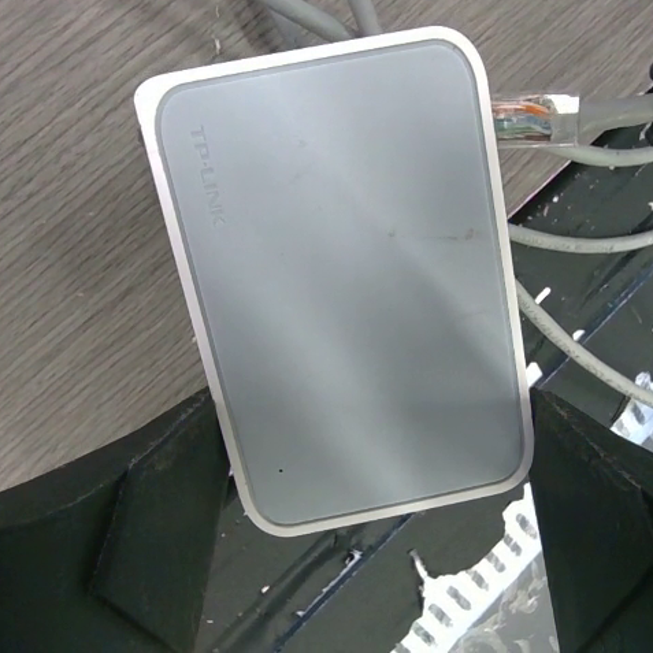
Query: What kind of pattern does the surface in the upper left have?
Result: It has a brownish-grey wood grain with fine streaks running across it.
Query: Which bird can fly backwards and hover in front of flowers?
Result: A hummingbird
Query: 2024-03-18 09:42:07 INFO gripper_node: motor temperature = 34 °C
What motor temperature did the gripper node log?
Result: The gripper node logged a motor temperature of 34 °C.
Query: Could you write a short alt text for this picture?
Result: A grey TP-Link network device with cables attached sits between two dark gripper fingers.
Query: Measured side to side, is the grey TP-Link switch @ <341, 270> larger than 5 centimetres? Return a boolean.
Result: True
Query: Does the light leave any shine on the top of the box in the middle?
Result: Yes, a soft, pale sheen
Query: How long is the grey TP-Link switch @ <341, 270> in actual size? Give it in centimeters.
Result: Around 10.2 centimetres.
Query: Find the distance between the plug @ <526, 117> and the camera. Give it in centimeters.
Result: Around 12.6 centimetres.
